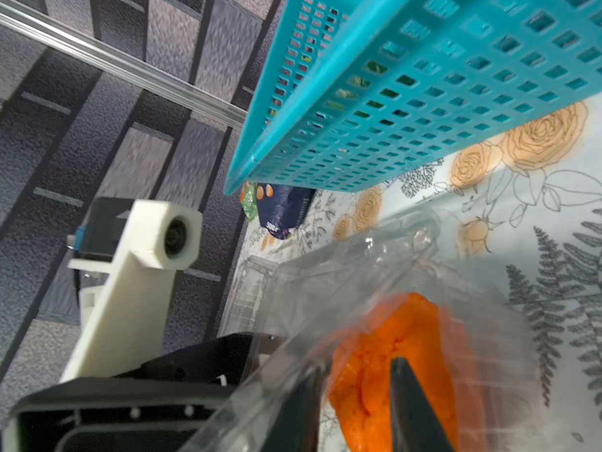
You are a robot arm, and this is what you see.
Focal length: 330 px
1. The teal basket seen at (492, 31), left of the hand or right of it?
Right.
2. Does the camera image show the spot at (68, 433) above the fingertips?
No.
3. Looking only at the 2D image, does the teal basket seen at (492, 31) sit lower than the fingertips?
No.
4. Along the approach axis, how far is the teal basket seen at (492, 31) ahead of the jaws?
~0.044 m.
